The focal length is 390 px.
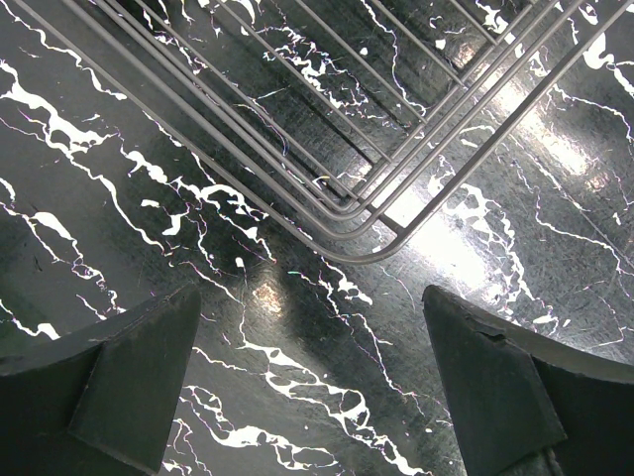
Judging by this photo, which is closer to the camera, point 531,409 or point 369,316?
point 531,409

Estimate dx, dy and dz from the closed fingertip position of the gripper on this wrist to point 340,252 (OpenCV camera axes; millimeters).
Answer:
(16, -12, 105)

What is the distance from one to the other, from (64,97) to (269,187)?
13.9 cm

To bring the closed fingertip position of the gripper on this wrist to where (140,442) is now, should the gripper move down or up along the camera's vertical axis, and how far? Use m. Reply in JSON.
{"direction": "down", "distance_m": 0.033}

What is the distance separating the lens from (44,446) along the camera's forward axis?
0.07m

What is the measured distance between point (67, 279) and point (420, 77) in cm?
26.2

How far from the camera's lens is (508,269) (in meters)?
0.26

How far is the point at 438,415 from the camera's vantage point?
0.879 ft

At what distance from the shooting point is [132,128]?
242 mm

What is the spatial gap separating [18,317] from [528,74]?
36.8 centimetres

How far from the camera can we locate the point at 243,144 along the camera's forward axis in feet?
0.80

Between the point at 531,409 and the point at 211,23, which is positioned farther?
the point at 211,23

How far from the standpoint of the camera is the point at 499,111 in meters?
0.25

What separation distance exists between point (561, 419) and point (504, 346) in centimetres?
2.2

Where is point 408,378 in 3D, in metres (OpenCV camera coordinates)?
(0.062, 0.094, 0.265)

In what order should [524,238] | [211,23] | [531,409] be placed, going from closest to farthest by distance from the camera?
[531,409] < [211,23] < [524,238]

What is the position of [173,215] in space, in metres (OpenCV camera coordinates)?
(-0.093, -0.017, 0.248)

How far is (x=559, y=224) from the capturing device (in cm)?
25.7

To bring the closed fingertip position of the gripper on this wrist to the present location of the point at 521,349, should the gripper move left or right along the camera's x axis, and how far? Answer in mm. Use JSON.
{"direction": "right", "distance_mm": 47}

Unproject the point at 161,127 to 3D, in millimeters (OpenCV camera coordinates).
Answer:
(-99, -72, 242)

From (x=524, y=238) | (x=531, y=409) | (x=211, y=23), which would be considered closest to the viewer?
(x=531, y=409)

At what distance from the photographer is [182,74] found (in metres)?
0.24

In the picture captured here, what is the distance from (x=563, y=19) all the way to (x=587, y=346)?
218 mm

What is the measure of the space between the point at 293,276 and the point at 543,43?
8.63 inches

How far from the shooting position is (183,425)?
0.862 ft

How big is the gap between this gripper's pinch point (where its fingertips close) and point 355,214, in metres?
0.11

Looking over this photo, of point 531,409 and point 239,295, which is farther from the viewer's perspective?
point 239,295
